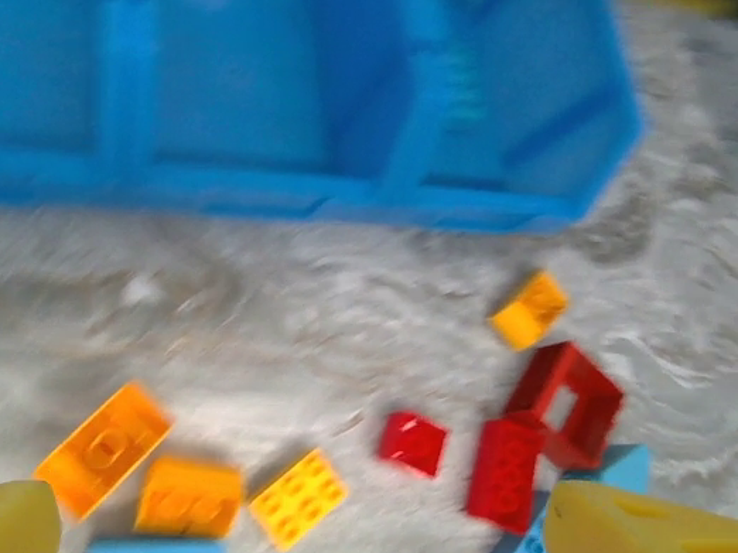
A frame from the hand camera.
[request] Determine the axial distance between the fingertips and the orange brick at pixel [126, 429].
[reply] 139 millimetres.
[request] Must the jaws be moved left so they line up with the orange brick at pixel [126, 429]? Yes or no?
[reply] Yes.
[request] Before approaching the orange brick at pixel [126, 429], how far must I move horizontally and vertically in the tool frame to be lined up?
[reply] Left: 81 millimetres, down: 93 millimetres.
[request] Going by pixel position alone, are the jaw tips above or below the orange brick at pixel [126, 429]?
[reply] Below.
